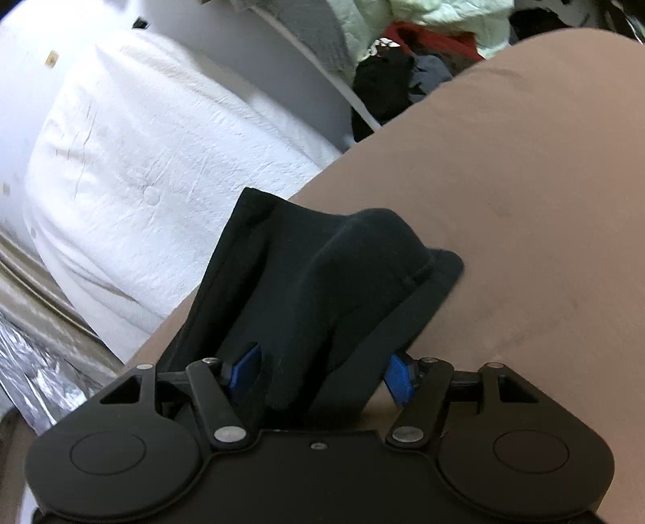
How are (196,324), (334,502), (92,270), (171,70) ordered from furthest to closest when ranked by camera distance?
1. (92,270)
2. (171,70)
3. (196,324)
4. (334,502)

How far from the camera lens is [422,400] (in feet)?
0.239

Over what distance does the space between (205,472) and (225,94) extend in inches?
23.96

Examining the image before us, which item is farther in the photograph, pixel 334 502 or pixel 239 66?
pixel 239 66

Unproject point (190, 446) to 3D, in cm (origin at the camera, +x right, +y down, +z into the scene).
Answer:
(-2.6, 3.2, 5.0)

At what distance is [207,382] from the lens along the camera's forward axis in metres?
0.086

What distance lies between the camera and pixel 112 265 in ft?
1.854

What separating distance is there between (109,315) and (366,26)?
1.018 m

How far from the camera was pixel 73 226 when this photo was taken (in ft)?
1.683

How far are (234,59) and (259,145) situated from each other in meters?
0.312

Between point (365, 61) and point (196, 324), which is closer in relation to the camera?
point (196, 324)

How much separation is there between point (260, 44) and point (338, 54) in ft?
0.634

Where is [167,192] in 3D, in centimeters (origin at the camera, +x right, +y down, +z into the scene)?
(-28.8, -17.4, 50.9)

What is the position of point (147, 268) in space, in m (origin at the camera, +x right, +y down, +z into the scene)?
(-0.367, -0.032, 0.578)

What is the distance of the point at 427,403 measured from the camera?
0.071 metres

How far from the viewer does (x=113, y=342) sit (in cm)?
73.3

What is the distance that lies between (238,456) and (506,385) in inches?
3.05

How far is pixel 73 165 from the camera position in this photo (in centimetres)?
45.7

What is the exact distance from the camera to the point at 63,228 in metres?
0.516

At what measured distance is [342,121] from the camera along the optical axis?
27.18 inches

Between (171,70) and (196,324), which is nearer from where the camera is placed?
(196,324)

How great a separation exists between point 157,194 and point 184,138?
11.9 centimetres

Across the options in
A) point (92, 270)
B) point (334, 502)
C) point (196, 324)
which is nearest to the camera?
point (334, 502)
